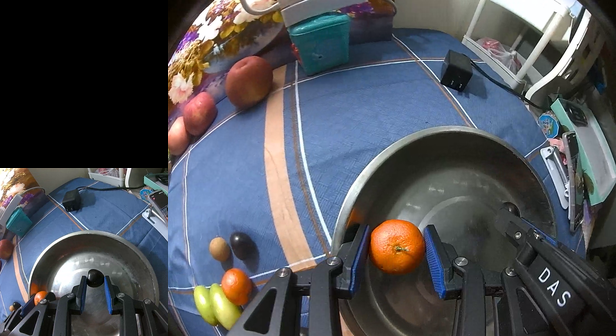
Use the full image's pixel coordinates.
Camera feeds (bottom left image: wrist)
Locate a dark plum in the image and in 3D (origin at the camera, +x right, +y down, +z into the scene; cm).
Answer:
[95,278], at (1.5, 3.4, 11.2)

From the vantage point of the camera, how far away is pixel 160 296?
99mm

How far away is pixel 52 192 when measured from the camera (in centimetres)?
34.3

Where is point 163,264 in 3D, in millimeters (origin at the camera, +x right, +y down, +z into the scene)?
(150, 22, 119)

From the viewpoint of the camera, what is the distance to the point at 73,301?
0.236 ft

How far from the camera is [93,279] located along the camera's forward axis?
0.365 feet

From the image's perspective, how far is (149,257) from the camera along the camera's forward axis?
0.13 meters

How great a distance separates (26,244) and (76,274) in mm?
198

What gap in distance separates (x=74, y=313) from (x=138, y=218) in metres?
0.22

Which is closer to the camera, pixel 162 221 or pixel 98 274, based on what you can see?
pixel 98 274

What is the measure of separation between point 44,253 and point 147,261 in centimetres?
18.0

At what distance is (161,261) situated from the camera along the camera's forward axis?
0.12m

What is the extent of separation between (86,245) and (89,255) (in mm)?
21

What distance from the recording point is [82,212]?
220 millimetres

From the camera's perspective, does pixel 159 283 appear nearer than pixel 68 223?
Yes

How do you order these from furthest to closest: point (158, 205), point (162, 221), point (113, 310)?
point (162, 221), point (158, 205), point (113, 310)

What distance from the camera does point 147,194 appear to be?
0.17m

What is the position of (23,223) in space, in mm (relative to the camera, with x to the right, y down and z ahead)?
(-212, -97, 245)
